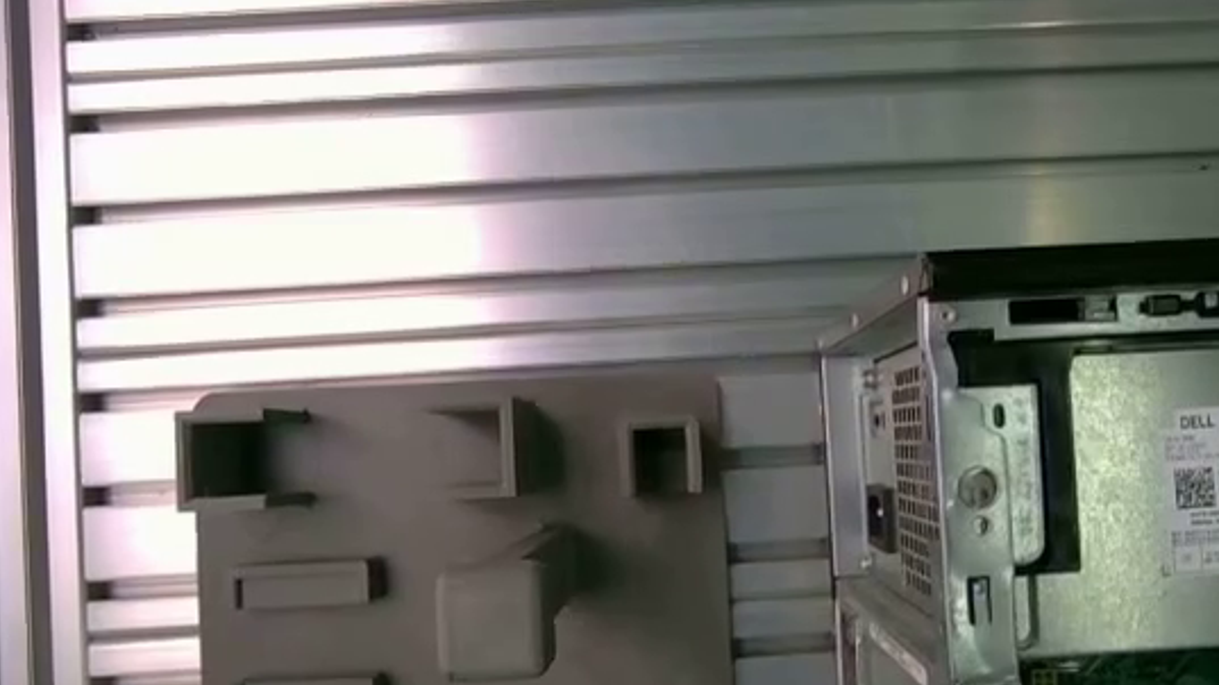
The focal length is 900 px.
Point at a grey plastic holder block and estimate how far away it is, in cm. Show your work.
Location: (287, 586)
Opposite edges: (235, 588), (378, 581)
Span in pixels = √((378 − 235)² + (588 − 581)²) = 143 px
Actual span ≈ 5.9 cm
Distance from the camera = focal length × actual span ÷ span in pixels = 900 × 5.9 ÷ 143 = 37.1 cm
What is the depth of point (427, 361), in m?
0.380
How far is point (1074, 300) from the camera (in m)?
0.217
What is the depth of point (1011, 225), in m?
0.388
